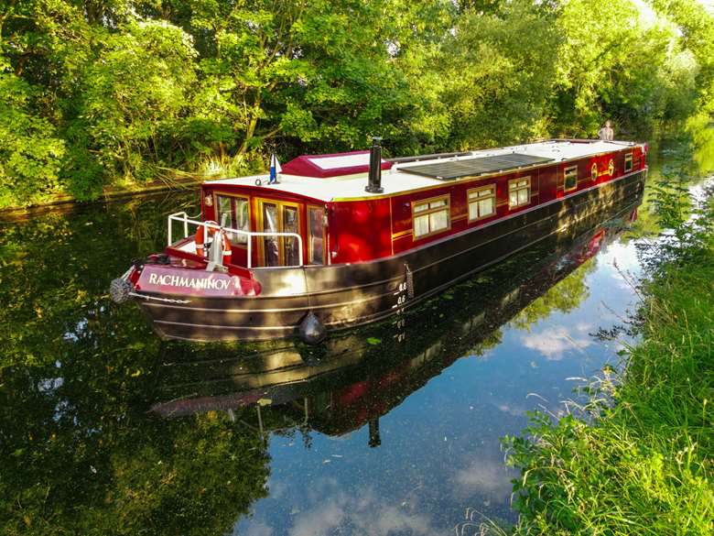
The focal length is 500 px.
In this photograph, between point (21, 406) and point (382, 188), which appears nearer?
point (21, 406)

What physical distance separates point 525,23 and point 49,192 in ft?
74.1

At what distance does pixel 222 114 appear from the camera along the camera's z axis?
19797 mm

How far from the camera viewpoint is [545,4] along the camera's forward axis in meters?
37.7

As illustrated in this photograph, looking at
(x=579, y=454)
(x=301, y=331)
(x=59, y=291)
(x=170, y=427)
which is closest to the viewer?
(x=579, y=454)

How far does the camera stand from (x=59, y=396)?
6746mm

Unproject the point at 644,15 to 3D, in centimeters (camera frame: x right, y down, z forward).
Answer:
(1990, -1747, 3478)

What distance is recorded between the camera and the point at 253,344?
797 cm

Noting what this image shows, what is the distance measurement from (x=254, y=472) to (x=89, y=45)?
671 inches

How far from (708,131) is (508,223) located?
140ft

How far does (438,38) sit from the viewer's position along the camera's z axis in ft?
78.3

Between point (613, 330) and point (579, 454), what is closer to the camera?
point (579, 454)

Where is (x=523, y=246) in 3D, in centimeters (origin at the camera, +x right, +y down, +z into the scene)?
(425, -56, 1288)

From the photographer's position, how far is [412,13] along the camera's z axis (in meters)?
21.3

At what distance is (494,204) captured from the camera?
11.5 meters

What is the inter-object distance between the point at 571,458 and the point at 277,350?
15.8 ft

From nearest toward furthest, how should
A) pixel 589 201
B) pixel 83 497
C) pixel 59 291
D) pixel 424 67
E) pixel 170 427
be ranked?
pixel 83 497
pixel 170 427
pixel 59 291
pixel 589 201
pixel 424 67

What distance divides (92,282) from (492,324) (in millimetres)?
8212

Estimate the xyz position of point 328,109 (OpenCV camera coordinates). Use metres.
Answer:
(-1.17, -6.42, 20.39)

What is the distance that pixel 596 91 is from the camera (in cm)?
3619

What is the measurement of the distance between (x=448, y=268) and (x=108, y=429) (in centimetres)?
654

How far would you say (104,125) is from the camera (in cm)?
1695

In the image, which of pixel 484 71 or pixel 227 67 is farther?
pixel 484 71
